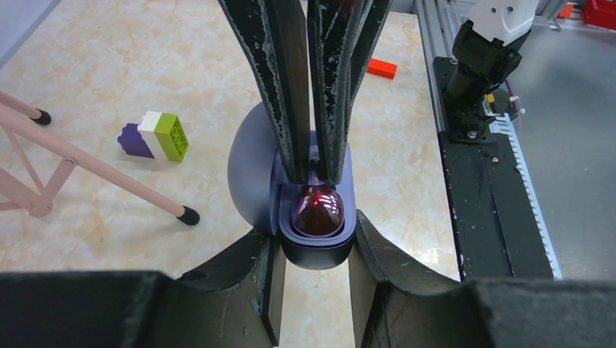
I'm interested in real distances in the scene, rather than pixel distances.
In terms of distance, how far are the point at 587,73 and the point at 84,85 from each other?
35.75 inches

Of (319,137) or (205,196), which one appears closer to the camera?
(319,137)

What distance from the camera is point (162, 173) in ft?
1.446

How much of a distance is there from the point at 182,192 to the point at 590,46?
0.847 m

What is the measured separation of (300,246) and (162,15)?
0.674 m

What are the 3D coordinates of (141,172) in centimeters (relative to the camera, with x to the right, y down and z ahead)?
(-22.6, -0.1, 44.0)

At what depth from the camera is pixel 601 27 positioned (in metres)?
0.694

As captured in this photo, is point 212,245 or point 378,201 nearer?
point 212,245

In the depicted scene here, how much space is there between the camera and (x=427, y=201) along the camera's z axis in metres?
0.444

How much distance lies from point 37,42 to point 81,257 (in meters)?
0.425

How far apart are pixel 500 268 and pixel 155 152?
47.4 cm

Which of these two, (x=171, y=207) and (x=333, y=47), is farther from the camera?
(x=171, y=207)

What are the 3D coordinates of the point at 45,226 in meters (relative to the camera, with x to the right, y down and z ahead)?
(-0.318, 0.064, 0.392)

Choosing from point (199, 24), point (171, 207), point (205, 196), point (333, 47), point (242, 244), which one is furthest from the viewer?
point (199, 24)

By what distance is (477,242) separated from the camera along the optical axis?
1.357 feet

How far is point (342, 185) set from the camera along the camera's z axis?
0.393 ft

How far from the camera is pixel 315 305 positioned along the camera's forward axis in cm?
36.3

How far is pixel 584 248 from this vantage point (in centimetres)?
41.5

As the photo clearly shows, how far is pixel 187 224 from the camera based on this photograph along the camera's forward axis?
39.8 cm

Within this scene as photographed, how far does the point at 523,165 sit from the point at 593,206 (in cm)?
10.7

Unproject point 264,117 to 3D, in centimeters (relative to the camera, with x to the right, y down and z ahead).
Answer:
(-1.6, -2.0, 11.8)

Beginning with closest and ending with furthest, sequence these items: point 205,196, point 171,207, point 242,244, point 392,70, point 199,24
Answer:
point 242,244 < point 171,207 < point 205,196 < point 392,70 < point 199,24

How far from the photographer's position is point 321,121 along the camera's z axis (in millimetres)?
88
